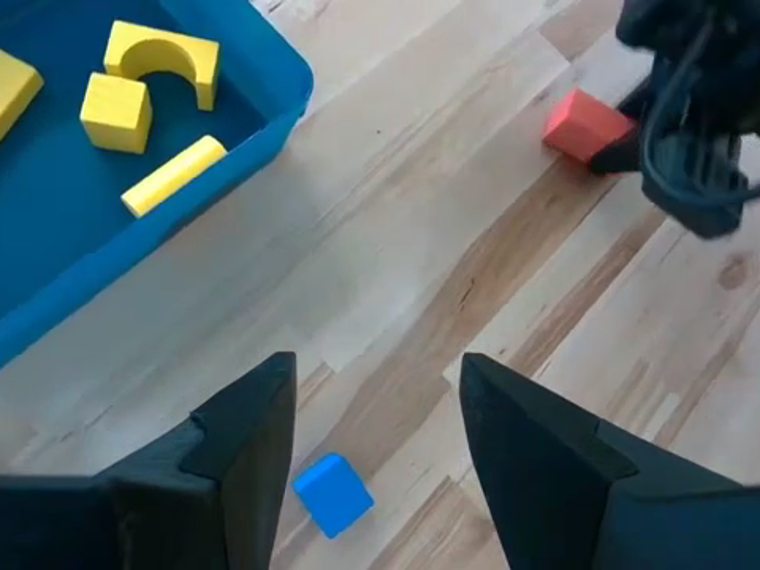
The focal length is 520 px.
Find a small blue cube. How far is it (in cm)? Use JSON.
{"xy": [334, 494], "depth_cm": 26.3}
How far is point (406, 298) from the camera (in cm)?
32.6
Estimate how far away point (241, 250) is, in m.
0.312
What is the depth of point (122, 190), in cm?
30.4
